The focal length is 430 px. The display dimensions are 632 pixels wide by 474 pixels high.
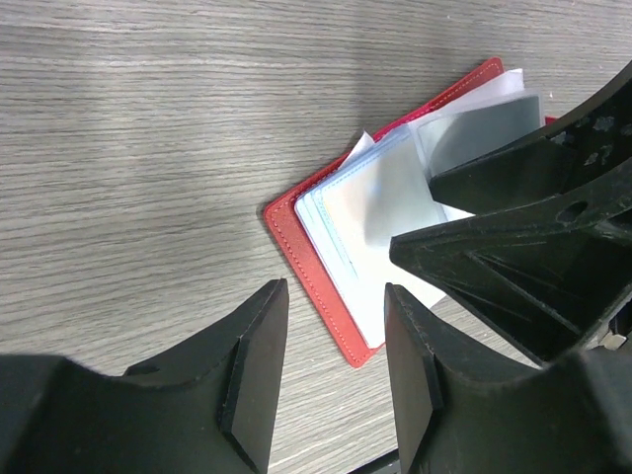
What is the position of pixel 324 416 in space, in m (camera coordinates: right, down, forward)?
(0.005, 0.098, 0.232)

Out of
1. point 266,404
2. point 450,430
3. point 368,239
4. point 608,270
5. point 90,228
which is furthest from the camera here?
point 368,239

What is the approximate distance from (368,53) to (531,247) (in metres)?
0.115

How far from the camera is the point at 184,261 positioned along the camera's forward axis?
177 mm

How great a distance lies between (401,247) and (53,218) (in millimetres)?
129

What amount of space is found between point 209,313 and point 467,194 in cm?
13.6

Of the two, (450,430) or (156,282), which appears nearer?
(450,430)

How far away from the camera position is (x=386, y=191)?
20.7 cm

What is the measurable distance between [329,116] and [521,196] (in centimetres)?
10.0

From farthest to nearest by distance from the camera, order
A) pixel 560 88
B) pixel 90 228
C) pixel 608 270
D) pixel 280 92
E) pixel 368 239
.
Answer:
1. pixel 560 88
2. pixel 368 239
3. pixel 280 92
4. pixel 90 228
5. pixel 608 270

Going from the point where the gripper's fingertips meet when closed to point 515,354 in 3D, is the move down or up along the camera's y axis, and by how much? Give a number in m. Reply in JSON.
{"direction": "down", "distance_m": 0.067}

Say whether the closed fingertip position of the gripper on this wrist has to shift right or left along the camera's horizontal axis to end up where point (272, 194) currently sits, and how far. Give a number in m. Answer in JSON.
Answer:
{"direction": "left", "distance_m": 0.025}

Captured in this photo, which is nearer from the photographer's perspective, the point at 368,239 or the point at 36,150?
the point at 36,150

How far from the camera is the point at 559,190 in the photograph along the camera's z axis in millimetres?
189

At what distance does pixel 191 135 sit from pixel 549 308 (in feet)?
0.494

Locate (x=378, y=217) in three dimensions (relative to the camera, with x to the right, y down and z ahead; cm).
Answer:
(3.1, -1.0, 20.9)

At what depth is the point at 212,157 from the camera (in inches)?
6.84

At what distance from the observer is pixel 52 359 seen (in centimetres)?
3.6

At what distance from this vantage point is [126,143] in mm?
158

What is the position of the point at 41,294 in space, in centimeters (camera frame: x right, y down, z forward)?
(-9.7, 2.1, 15.6)

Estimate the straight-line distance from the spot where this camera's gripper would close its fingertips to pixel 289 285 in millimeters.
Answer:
57

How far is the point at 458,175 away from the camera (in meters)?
0.207

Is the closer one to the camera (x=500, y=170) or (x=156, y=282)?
(x=156, y=282)

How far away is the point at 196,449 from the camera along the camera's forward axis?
0.060 m

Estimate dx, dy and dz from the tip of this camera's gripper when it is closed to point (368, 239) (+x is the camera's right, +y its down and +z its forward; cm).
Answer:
(2.0, -1.8, 6.1)

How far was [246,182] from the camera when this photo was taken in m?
0.182

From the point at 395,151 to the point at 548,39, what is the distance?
0.458ft
